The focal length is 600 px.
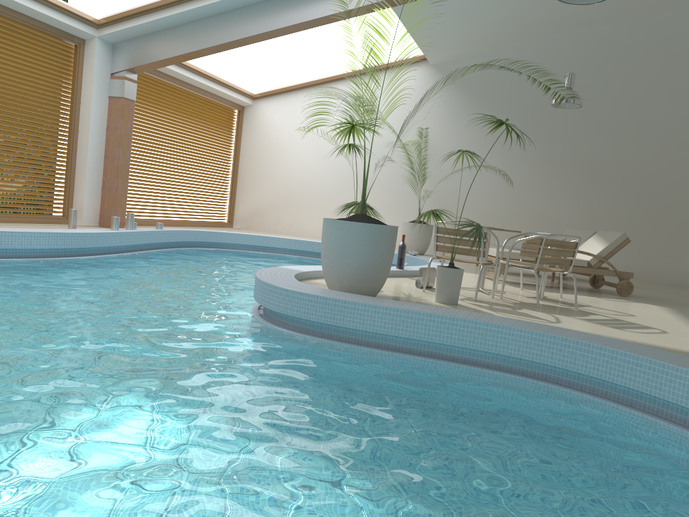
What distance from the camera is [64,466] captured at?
2.06 meters

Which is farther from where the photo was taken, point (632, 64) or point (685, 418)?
point (632, 64)

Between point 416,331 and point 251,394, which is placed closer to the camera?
point 251,394

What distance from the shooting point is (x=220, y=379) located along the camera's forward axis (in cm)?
325

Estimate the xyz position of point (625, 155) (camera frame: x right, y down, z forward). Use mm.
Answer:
(5652, -2065, 12006)

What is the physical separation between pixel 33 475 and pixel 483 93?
12357 mm

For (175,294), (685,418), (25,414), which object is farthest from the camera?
(175,294)

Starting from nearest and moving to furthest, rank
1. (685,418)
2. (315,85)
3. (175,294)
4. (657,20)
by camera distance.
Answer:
(685,418), (175,294), (657,20), (315,85)

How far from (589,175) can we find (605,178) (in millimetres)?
328

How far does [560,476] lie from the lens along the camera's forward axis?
96.1 inches

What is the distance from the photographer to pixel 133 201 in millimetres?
11672

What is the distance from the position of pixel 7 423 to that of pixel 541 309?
466 centimetres

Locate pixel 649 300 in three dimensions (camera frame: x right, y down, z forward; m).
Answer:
(4.03, 0.56, 7.89)

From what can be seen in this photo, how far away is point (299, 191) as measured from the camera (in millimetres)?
14315

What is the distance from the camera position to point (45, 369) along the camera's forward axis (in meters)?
3.07

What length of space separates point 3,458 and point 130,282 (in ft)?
14.1

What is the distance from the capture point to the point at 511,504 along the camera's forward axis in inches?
84.5

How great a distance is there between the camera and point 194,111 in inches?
521

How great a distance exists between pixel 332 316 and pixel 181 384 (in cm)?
157

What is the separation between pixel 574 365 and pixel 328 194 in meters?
10.7

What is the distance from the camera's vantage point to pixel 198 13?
9.17 metres

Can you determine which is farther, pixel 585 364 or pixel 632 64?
pixel 632 64

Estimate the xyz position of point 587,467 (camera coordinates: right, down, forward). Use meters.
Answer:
(1.05, 0.90, 2.57)
